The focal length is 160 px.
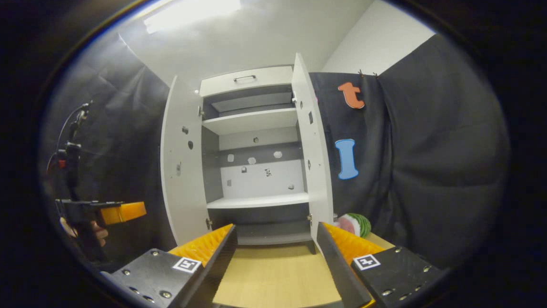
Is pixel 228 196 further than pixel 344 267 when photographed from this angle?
Yes

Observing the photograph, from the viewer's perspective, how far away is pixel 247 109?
0.398 m

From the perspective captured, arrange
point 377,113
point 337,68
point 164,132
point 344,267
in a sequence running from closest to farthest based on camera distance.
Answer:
point 344,267 → point 164,132 → point 377,113 → point 337,68

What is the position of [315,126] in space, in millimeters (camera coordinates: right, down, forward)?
(48, -36, 167)

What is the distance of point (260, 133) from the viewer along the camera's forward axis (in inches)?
15.58

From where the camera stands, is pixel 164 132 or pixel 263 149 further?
pixel 263 149

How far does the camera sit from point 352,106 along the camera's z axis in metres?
0.433

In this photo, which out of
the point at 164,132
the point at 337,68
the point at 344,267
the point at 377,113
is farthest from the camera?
the point at 337,68

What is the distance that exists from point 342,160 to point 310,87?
31.0cm

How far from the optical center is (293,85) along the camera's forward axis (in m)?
0.259

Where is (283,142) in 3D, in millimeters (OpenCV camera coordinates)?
(27, -34, 389)

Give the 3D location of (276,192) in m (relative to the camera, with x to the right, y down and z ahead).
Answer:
(0.008, 0.108, 0.367)

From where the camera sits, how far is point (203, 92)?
27.8 centimetres

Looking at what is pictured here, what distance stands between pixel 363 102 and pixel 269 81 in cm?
34.4

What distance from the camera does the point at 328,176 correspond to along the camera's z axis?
0.498ft

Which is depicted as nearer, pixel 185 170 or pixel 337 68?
pixel 185 170

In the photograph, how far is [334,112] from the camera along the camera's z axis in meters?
0.440

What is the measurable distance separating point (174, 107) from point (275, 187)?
297 mm

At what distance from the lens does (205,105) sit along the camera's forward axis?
0.301 metres

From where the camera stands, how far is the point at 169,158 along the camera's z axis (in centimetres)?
16.1

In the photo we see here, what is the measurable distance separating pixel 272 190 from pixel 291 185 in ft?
0.167

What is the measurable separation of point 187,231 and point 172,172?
94 millimetres

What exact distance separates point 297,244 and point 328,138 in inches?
13.31
